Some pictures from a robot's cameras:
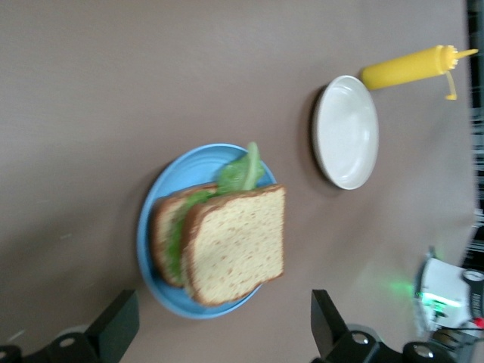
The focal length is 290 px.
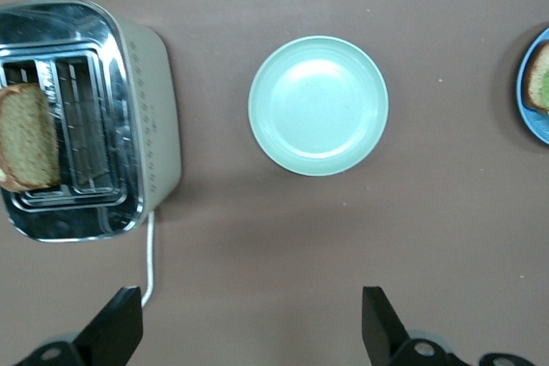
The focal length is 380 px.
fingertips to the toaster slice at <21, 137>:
24.1 cm to the left, 5.9 cm up, 20.5 cm forward
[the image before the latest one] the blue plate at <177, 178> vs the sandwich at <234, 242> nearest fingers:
the sandwich
